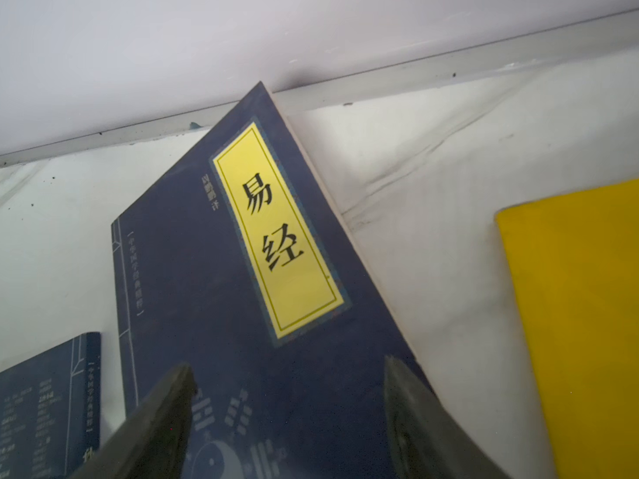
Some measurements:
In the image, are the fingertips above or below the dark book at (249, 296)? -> below
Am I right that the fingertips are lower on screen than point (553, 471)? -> no
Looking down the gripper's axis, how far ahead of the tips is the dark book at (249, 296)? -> 0.035 m
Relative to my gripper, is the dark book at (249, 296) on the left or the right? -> left
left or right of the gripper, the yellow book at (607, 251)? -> right
